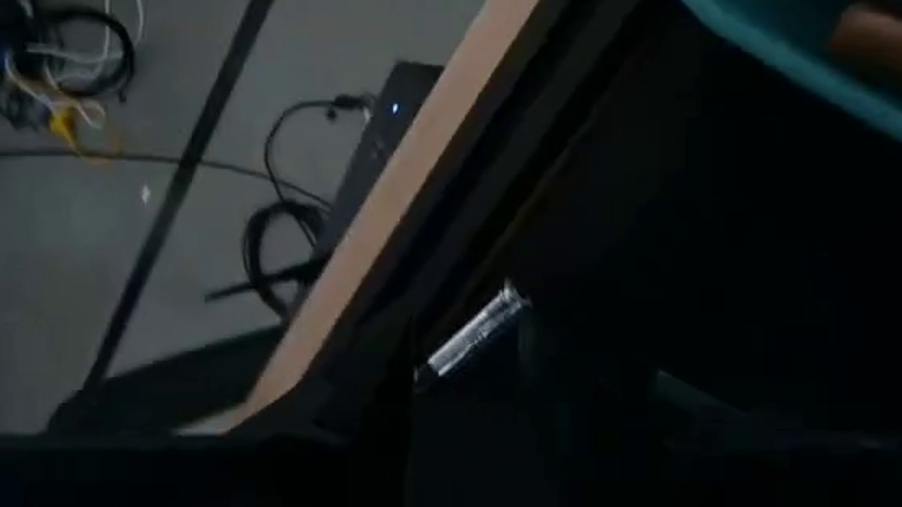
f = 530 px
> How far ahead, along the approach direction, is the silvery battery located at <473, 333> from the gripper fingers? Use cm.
2.5 centimetres
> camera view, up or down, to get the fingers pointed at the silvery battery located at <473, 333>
down
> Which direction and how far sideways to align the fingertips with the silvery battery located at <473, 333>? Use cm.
0.5 centimetres right
